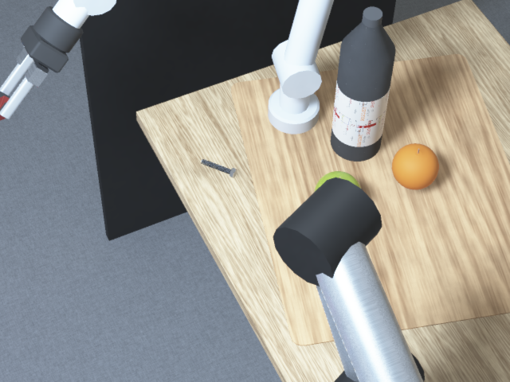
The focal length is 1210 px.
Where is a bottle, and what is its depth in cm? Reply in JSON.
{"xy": [362, 88], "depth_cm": 194.1}
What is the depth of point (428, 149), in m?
2.023
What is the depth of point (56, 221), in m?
2.894
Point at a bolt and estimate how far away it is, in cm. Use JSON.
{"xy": [220, 168], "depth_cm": 206.3}
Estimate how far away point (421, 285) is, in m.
1.938
